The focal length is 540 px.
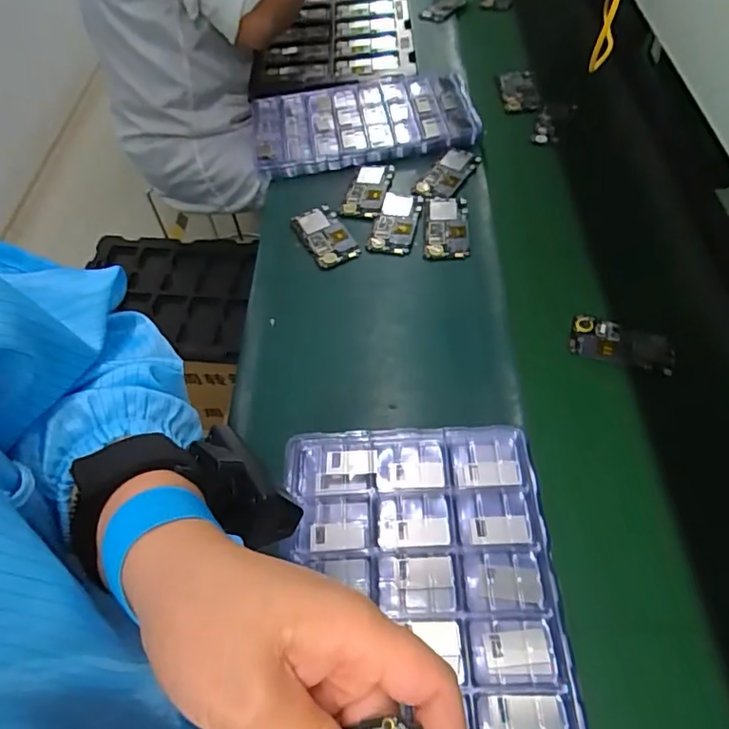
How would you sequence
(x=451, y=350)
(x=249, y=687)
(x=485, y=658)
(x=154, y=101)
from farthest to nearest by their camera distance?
(x=154, y=101)
(x=451, y=350)
(x=485, y=658)
(x=249, y=687)

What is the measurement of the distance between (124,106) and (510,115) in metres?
0.67

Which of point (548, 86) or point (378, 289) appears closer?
point (378, 289)

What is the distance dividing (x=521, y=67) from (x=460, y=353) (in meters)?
0.52

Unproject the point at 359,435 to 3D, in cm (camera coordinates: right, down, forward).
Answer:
(-0.4, 6.2, 46.3)

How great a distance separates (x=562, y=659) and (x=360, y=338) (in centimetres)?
41.2

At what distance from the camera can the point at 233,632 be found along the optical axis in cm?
17.0

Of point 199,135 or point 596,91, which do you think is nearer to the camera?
point 596,91

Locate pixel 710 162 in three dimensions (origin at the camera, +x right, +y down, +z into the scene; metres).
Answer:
(0.450, -0.263, 0.708)

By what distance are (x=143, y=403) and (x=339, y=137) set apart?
0.68 metres

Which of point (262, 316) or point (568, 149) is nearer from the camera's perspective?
point (262, 316)

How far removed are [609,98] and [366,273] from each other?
45.4cm

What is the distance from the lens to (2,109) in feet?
3.83

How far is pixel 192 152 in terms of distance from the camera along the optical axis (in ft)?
3.34

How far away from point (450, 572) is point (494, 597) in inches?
1.41

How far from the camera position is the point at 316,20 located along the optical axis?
92.7 centimetres

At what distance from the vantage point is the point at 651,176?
2.447 ft

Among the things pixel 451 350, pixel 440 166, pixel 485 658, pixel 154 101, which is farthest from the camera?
pixel 154 101

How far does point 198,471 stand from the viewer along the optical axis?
0.24 metres

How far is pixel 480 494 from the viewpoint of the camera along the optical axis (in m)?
0.43

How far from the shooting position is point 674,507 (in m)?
0.59

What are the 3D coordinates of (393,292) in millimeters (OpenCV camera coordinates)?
(39, -95, 711)

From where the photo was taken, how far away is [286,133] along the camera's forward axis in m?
0.84
